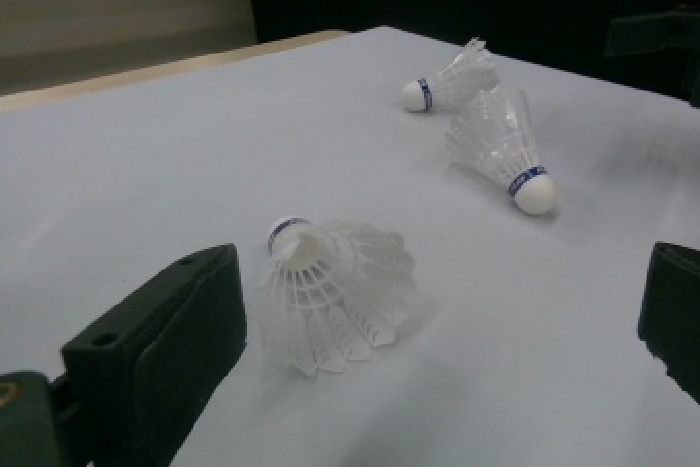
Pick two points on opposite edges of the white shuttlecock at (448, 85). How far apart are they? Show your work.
Real size ≈ 7.7 cm
Endpoints: (414, 110), (490, 56)
Size in the image = √((490 - 414)² + (110 - 56)²) = 93 px
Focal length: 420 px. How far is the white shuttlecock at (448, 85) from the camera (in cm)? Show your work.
Depth = focal length × real size / size in the image = 420 × 7.7 / 93 = 34.8 cm
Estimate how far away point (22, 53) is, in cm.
103.7
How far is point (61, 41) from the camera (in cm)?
107.8
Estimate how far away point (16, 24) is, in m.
1.010
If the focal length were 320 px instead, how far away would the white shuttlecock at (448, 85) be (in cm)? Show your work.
Depth = focal length × real size / size in the image = 320 × 7.7 / 93 = 26.5 cm
